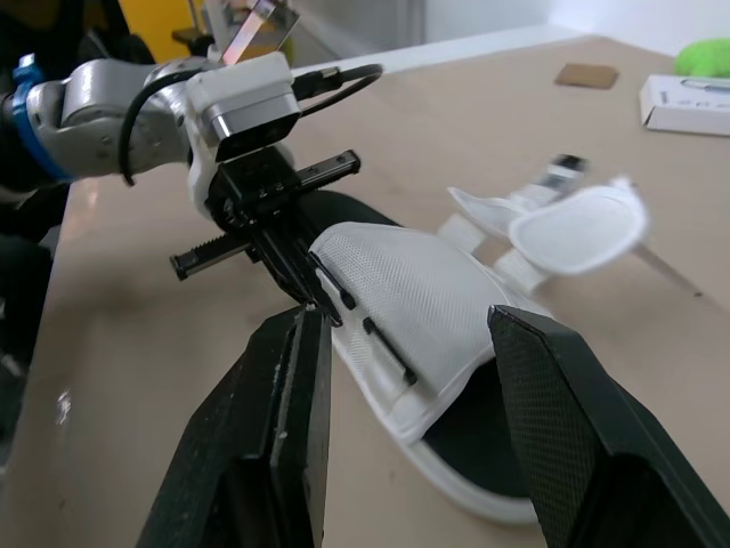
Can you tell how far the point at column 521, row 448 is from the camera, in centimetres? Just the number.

8.5

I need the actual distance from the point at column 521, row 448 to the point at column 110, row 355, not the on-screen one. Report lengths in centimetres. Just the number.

26.0

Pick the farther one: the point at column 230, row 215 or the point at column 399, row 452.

point at column 230, row 215

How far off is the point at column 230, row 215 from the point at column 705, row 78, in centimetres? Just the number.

57.7

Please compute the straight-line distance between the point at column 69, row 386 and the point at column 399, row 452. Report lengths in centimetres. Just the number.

19.1

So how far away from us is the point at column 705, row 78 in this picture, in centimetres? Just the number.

52.0

